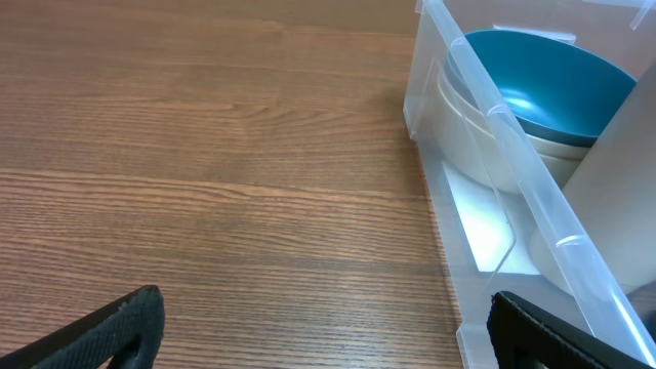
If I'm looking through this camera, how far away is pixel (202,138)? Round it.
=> approx. 13in
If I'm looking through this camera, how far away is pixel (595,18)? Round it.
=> approx. 13in
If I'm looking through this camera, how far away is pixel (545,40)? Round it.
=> approx. 13in
